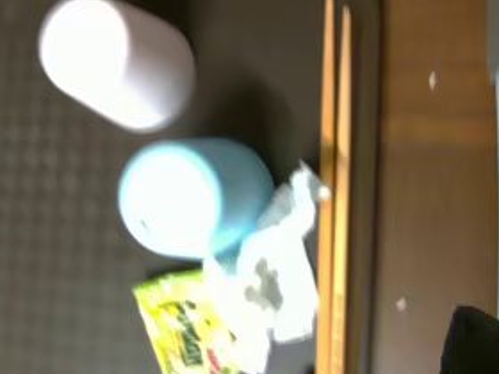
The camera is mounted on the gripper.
1. Suppose a robot must pull the white cup, not push it, so it ends up further off-centre in the image. Which side of the white cup should the gripper hold, left or right?
left
2. Starting from the middle of the photo, should the arm slide left or right to avoid the white cup?
right
